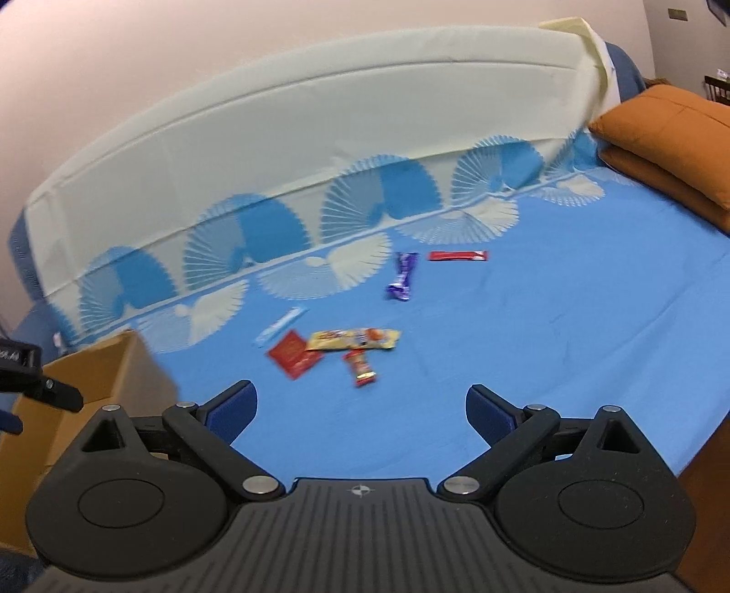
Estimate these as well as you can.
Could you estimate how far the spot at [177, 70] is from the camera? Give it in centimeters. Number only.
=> 56.0
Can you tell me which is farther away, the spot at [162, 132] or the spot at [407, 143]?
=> spot at [407, 143]
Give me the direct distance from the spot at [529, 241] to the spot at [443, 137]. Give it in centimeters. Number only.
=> 29.2
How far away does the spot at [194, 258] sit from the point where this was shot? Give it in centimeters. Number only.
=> 63.0
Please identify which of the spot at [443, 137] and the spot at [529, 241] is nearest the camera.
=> spot at [529, 241]
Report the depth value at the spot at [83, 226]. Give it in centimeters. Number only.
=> 52.9
